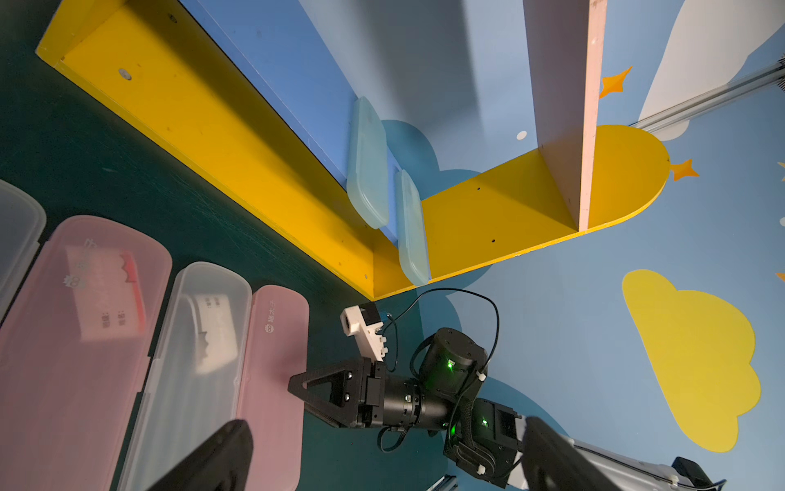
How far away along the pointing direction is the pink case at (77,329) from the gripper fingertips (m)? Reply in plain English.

To be level with the pink case at (77,329), the gripper must still advance 0.092 m.

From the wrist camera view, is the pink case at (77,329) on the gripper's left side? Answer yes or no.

yes

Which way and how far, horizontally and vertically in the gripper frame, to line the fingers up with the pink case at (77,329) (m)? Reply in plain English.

To line the gripper up with the pink case at (77,329) in its own frame, it should move 0.218 m left and 0.035 m down.

